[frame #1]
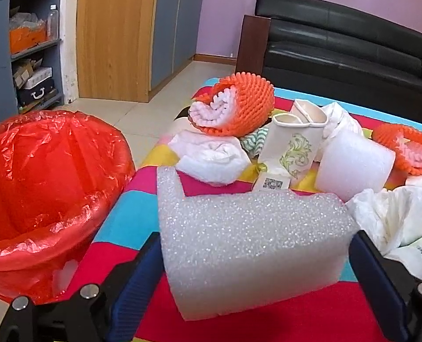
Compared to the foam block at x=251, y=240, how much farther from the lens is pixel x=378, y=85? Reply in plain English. 57.9 inches farther.
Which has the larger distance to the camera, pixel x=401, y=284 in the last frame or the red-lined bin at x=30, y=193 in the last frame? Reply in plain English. The red-lined bin at x=30, y=193 in the last frame is the farther one.
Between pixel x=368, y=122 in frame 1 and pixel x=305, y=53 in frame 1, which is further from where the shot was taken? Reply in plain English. pixel x=305, y=53 in frame 1
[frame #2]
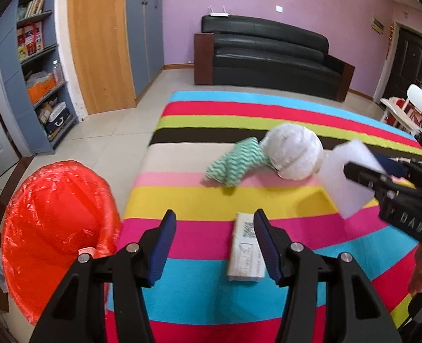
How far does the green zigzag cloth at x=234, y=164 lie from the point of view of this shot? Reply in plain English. That's 7.8 inches.
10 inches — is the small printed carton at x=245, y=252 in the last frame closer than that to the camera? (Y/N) Y
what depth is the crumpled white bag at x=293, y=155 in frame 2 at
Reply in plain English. Roughly 7.1 inches from the viewpoint.
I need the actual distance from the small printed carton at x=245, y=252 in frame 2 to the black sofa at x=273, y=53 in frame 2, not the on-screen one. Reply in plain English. That's roughly 78.2 inches.
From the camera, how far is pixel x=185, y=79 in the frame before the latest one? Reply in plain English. About 76.0 inches.
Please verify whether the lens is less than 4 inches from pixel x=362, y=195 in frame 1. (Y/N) N
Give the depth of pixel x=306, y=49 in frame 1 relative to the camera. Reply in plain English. I'd say 66.4 inches.
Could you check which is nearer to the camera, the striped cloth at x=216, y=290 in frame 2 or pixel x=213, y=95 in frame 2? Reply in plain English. The striped cloth at x=216, y=290 in frame 2 is closest.
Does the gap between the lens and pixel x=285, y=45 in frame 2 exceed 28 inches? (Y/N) Y
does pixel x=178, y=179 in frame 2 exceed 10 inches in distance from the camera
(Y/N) N
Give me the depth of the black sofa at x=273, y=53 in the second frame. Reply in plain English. Around 58.4 inches.
